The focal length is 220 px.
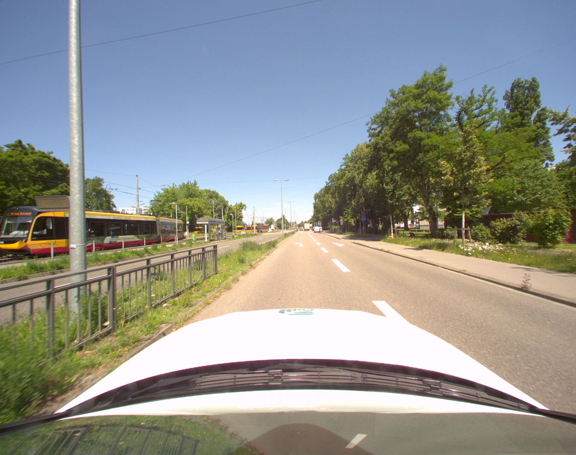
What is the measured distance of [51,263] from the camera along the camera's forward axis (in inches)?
384

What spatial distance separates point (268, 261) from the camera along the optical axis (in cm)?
1023

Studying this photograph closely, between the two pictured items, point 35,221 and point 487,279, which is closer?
point 487,279

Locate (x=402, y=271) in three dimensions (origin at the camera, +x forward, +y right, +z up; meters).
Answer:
(7.25, 3.84, -1.46)

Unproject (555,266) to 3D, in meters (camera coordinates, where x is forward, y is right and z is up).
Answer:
(6.53, 8.24, -1.18)

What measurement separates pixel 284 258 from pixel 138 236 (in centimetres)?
1999

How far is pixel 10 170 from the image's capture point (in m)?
29.4

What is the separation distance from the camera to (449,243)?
11.5 m

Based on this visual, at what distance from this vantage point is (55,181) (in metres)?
38.7

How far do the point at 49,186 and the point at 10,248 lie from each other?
3361 cm

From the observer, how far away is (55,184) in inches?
1525

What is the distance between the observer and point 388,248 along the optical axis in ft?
46.1

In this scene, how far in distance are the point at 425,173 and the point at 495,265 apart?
71.3 feet

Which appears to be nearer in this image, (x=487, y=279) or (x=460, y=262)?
(x=487, y=279)

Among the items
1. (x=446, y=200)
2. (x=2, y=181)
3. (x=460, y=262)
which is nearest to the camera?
(x=460, y=262)

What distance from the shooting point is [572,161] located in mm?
14054

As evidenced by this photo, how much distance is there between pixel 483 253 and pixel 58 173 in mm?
57437

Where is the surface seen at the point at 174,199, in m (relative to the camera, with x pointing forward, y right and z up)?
(78.60, -40.00, 9.67)

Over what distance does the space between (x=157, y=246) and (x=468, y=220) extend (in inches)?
1008

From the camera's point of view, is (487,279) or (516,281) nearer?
(516,281)

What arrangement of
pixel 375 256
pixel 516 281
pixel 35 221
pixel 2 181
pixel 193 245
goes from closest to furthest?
pixel 516 281
pixel 375 256
pixel 35 221
pixel 193 245
pixel 2 181

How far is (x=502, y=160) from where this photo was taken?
16.7 m

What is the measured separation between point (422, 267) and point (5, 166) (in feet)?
155
